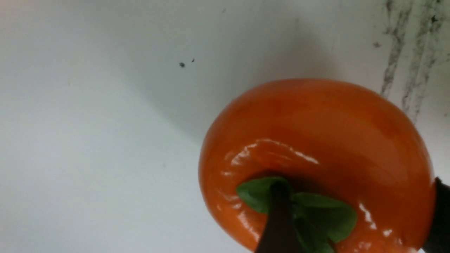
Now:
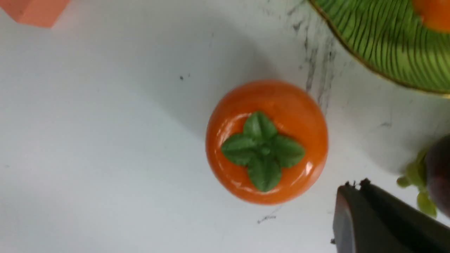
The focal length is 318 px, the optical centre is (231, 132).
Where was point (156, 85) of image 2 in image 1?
[144, 77]
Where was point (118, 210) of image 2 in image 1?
[106, 242]
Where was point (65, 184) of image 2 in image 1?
[38, 206]
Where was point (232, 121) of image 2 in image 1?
moved
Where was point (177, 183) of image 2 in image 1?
[181, 213]
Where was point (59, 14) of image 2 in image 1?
out of view
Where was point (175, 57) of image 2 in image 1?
[169, 33]
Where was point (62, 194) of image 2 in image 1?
[36, 218]
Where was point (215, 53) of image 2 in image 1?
[232, 24]
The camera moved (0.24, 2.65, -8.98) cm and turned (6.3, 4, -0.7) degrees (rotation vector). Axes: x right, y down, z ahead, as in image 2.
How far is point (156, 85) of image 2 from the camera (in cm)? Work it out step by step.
In image 1: (144, 77)
Lens distortion: small
Without the rotation = (144, 77) rotated by (-6.3, -4, 0.7) degrees = (121, 110)
Disparity in x = 121 - 156 = -35 px
Pixels from centre = 121 - 231 = -110 px
Depth = (focal length * move right - pixels from centre * move ahead) / disparity = (318 * 0.24 - (-110) * (-8.98)) / (-35) = (76.32 - 987.8) / (-35) = -911.48 / (-35) = 26.0 cm
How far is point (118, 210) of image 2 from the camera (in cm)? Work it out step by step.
In image 1: (106, 242)
Lens distortion: small
Without the rotation = (106, 242) rotated by (-6.3, -4, 0.7) degrees = (71, 285)
Disparity in y = 285 - 210 = 75 px
Pixels from centre = 285 - 132 = 153 px
Depth = (focal length * move down - pixels from centre * move ahead) / disparity = (318 * 2.65 - 153 * (-8.98)) / 75 = (842.7 - (-1373.94)) / 75 = 2216.64 / 75 = 29.6 cm
